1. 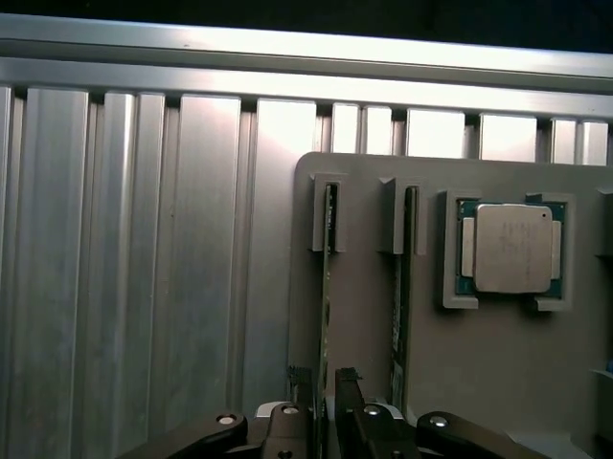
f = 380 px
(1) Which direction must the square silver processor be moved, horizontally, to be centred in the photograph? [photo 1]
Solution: left
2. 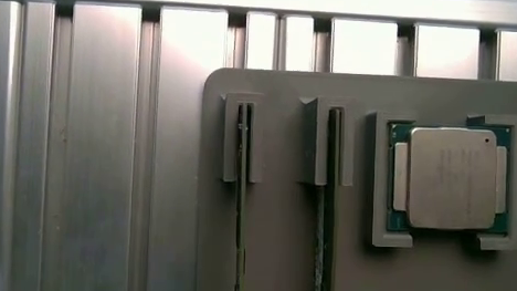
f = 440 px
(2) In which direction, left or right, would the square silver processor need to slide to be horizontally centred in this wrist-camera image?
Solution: left
